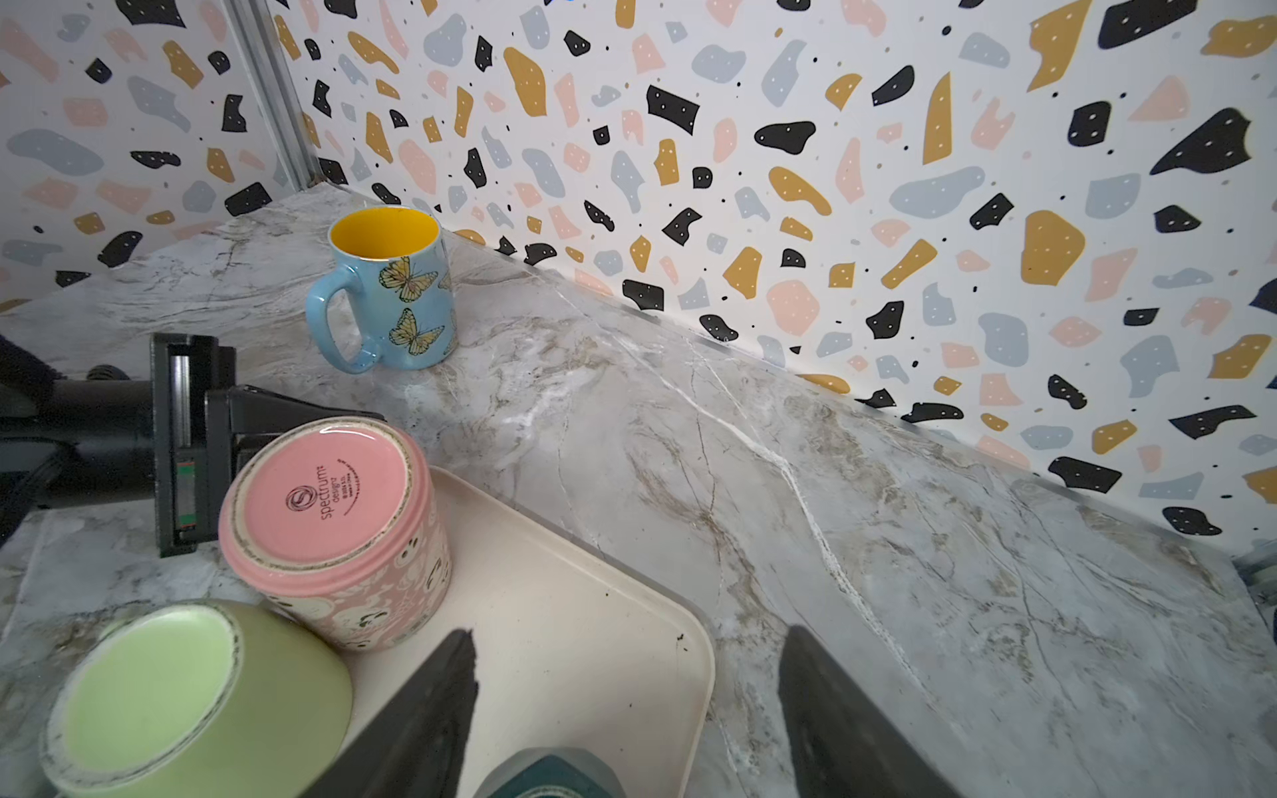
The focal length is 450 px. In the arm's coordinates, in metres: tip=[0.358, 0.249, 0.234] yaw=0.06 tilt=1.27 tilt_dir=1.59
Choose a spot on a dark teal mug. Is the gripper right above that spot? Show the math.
Dark teal mug: pixel (553, 773)
Spot straight below the gripper: (589, 758)
Gap right in the picture ≈ -0.013 m
Gap up in the picture ≈ -0.005 m
Picture right, in the arm's axes = (cos(yaw), sin(yaw)) = (cos(0.06), sin(0.06)) = (0.998, 0.060)
Picture up, in the arm's axes = (-sin(yaw), cos(yaw)) = (-0.060, 0.998)
Move = gap right · picture right + gap up · picture up = -0.013 · (0.998, 0.060) + (-0.005) · (-0.060, 0.998) = (-0.013, -0.006) m
Goal = tip + move = (0.358, 0.249) + (-0.013, -0.006) = (0.345, 0.243) m
Distance to move = √((-0.013)² + (-0.006)²) = 0.014 m
Lined up (within 0.02 m)? 0.014 < 0.02, so yes
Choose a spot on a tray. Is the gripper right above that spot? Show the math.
Tray: pixel (587, 622)
Spot straight below the gripper: (589, 758)
Gap right in the picture ≈ 0.000 m
Gap up in the picture ≈ 0.083 m
Picture right, in the arm's axes = (cos(yaw), sin(yaw)) = (cos(0.06), sin(0.06)) = (0.998, 0.060)
Picture up, in the arm's axes = (-sin(yaw), cos(yaw)) = (-0.060, 0.998)
Move = gap right · picture right + gap up · picture up = 0.000 · (0.998, 0.060) + 0.083 · (-0.060, 0.998) = (-0.005, 0.083) m
Goal = tip + move = (0.358, 0.249) + (-0.005, 0.083) = (0.353, 0.332) m
Distance to move = √((-0.005)² + 0.083²) = 0.083 m
Lined up (within 0.02 m)? 0.083 ≥ 0.02, so no
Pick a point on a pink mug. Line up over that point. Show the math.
Pink mug: pixel (331, 526)
Spot straight below the gripper: (589, 758)
Gap right in the picture ≈ -0.124 m
Gap up in the picture ≈ 0.078 m
Picture right, in the arm's axes = (cos(yaw), sin(yaw)) = (cos(0.06), sin(0.06)) = (0.998, 0.060)
Picture up, in the arm's axes = (-sin(yaw), cos(yaw)) = (-0.060, 0.998)
Move = gap right · picture right + gap up · picture up = -0.124 · (0.998, 0.060) + 0.078 · (-0.060, 0.998) = (-0.128, 0.070) m
Goal = tip + move = (0.358, 0.249) + (-0.128, 0.070) = (0.230, 0.319) m
Distance to move = √((-0.128)² + 0.070²) = 0.146 m
Lined up before moving (within 0.02 m)? 0.146 ≥ 0.02, so no
